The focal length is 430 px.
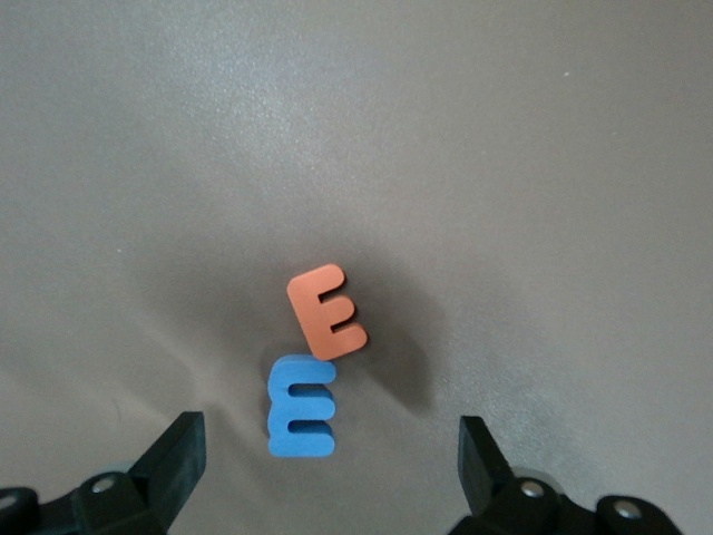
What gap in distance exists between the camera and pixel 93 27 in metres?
0.142

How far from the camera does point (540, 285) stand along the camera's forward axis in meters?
0.164

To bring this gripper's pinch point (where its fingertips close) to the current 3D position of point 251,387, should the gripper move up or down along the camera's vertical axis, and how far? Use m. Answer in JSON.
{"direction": "up", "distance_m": 0.019}

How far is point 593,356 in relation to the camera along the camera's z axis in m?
0.169

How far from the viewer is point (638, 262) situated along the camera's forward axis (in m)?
0.166

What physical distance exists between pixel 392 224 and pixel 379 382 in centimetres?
6.0

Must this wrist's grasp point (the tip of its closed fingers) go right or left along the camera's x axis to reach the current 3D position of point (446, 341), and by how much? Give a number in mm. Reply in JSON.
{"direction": "right", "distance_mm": 43}

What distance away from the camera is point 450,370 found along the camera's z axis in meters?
0.166

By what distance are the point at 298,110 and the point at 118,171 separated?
0.066 metres

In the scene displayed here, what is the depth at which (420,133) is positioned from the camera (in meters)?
0.154

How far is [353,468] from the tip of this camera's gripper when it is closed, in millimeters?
17

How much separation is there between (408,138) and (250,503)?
15.0 centimetres

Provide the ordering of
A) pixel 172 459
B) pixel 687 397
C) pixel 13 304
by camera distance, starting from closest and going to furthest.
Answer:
pixel 172 459 → pixel 13 304 → pixel 687 397

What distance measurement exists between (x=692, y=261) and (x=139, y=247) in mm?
209

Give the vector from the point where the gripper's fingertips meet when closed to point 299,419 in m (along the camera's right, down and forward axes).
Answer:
(-0.012, -0.009, -0.008)

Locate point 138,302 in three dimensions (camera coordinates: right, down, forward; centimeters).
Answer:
(-7.9, 1.1, 15.4)

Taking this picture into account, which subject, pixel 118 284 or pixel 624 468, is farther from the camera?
pixel 624 468

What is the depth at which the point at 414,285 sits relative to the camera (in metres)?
0.161

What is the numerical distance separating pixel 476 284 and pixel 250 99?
10.5 cm

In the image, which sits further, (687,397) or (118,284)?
(687,397)

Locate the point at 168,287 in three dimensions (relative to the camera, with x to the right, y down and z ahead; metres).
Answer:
(-0.069, 0.005, 0.154)

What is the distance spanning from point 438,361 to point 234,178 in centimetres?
10.1

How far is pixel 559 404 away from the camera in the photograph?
0.560 feet

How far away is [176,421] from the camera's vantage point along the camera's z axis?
13.8cm

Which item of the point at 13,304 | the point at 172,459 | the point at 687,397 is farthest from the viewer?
the point at 687,397

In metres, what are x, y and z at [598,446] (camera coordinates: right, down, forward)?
(0.097, 0.071, 0.174)

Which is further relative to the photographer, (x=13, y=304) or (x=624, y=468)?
(x=624, y=468)
